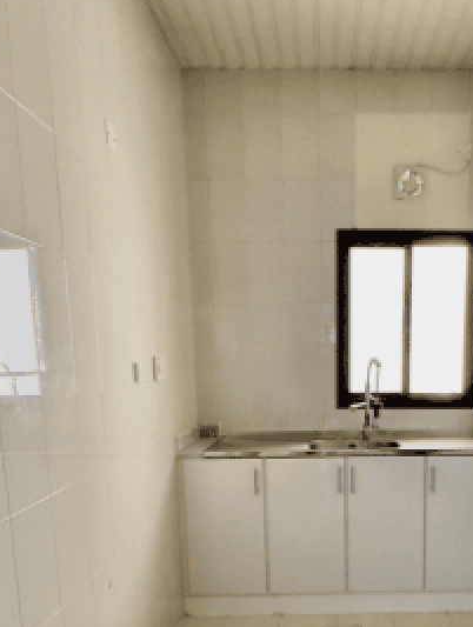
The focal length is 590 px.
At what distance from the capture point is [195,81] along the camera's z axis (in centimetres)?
358

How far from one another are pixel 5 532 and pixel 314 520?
1.70 metres

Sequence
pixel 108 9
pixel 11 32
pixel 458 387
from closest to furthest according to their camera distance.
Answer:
pixel 11 32 < pixel 108 9 < pixel 458 387

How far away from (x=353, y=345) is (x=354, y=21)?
4.94ft

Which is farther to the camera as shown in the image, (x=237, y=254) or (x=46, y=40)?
(x=237, y=254)

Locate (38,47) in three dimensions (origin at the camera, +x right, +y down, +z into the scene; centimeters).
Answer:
(-48, -64, 185)

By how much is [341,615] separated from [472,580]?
2.25ft

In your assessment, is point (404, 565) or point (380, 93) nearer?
point (404, 565)

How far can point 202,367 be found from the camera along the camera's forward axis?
343cm

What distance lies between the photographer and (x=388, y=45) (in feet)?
10.4

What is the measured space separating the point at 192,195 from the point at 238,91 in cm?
59

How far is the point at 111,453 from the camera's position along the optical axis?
2.09m

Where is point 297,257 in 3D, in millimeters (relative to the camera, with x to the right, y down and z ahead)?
(359, -277, 3417)

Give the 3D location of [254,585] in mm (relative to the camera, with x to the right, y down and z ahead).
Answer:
(83, 1356, 2769)

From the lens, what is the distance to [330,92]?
3.47 metres

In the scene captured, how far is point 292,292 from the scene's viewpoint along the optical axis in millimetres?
3400

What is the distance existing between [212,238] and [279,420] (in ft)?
3.47

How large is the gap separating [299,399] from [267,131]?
1437mm

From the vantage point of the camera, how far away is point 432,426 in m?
3.22

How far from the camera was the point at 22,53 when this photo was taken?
1.77 m

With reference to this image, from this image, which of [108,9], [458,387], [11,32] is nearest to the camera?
[11,32]

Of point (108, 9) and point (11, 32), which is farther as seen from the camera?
point (108, 9)

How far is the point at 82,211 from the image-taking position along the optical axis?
2.07 metres
